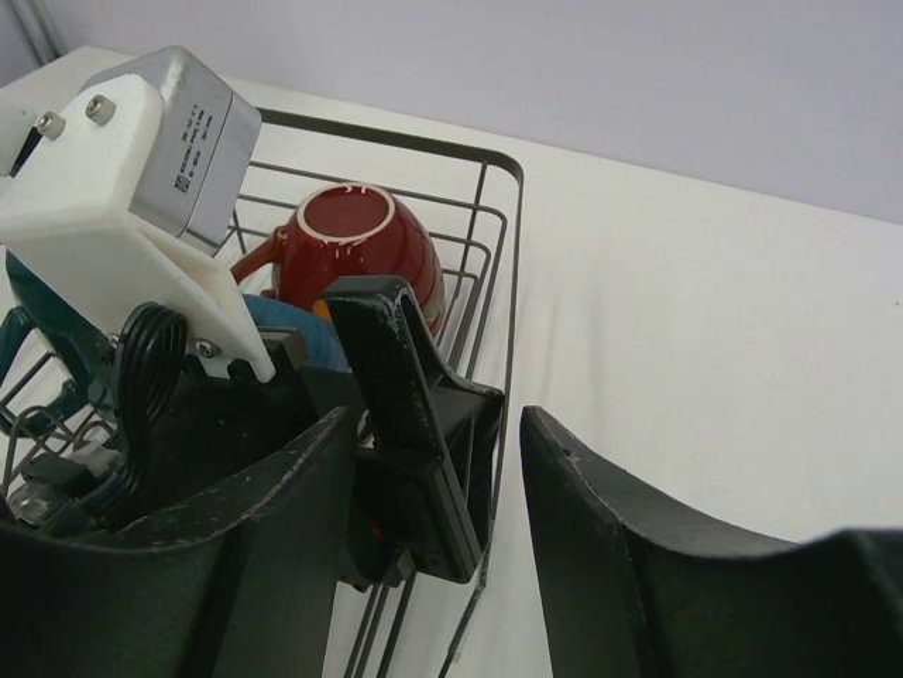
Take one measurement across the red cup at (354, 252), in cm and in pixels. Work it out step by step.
Physical size ≈ 9.8 cm
Endpoints: (269, 240), (439, 265)
Size in pixels = √((439 - 269)² + (265 - 240)²) = 172 px
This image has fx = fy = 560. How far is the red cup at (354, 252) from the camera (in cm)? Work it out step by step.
Distance from the camera = focal length · physical size / size in pixels = 560 · 9.8 / 172 = 31.9 cm
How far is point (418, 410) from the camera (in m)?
0.15
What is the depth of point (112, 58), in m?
0.65
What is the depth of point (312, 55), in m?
0.58
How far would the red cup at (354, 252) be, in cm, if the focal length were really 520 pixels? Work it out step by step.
Distance from the camera = focal length · physical size / size in pixels = 520 · 9.8 / 172 = 29.6 cm
